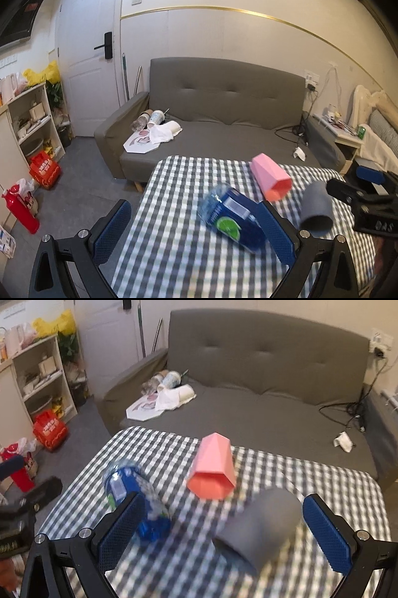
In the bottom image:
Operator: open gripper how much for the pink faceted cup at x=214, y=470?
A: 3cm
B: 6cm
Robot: B
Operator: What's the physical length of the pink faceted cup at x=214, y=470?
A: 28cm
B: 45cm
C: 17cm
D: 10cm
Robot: D
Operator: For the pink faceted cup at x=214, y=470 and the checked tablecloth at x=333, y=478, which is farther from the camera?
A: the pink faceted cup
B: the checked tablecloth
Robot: B
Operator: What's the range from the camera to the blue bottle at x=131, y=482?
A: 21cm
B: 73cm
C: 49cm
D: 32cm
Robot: A
